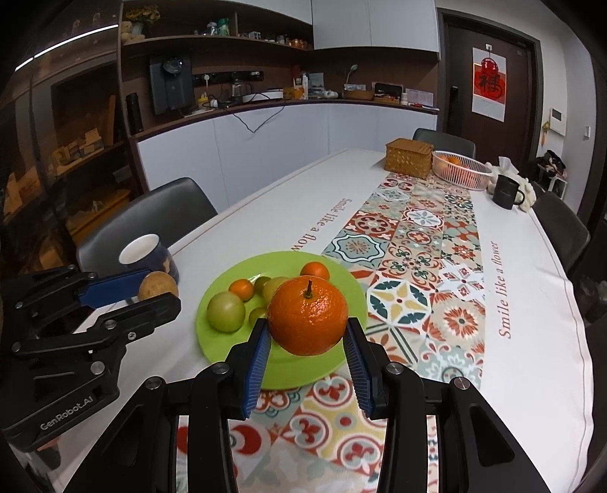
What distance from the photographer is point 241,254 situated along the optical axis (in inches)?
16.10

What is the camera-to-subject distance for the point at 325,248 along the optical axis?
0.411 metres

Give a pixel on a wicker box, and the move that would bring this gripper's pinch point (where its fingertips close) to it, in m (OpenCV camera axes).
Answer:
(409,158), offset (0.345, -0.384, 0.556)

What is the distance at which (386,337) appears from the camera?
10.46 inches

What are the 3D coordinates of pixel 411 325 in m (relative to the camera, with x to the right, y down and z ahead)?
(0.136, 0.083, 0.275)

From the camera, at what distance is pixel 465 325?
26.1 cm

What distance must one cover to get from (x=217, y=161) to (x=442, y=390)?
3.885ft

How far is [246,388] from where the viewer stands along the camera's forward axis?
7.0 cm

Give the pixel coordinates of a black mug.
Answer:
[505,192]

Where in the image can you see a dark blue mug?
[150,252]

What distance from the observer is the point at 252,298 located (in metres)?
0.318

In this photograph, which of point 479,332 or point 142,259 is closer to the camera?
point 479,332

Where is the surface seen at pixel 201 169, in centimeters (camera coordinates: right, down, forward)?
(-48.8, -42.7, 94.9)

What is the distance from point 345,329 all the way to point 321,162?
0.848 m

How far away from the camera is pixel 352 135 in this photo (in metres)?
1.714

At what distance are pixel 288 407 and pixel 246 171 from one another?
3.983 ft

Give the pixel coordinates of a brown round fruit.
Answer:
[158,285]

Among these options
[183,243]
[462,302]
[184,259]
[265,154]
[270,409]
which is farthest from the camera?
[265,154]

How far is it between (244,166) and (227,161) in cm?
12.6

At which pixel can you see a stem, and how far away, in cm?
[309, 293], 10.4 cm

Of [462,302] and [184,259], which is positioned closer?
[462,302]

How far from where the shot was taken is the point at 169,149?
0.767 meters

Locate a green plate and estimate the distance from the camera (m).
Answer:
(216, 349), 0.242 m
